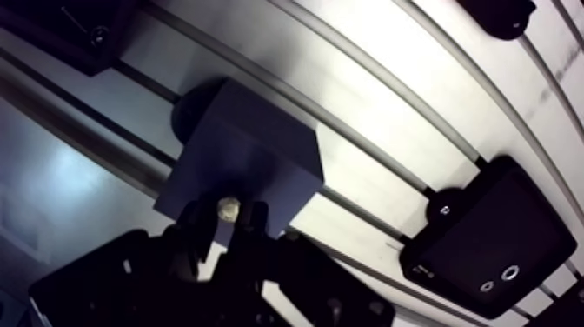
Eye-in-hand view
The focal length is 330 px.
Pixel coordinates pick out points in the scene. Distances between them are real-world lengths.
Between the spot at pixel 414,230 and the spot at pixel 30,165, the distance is 367mm.
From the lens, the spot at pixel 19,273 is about 336mm away.
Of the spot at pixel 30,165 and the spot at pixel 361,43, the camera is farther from the spot at pixel 30,165.
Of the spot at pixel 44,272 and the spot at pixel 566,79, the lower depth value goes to the spot at pixel 566,79.
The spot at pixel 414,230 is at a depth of 286mm.
